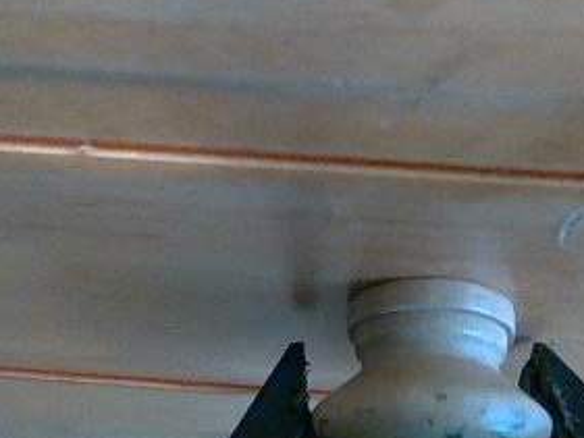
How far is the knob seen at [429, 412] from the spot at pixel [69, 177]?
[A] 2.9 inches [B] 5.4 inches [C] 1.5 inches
[C]

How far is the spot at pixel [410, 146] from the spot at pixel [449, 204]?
0.4 inches

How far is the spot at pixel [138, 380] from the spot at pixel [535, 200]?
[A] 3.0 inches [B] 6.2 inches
[A]

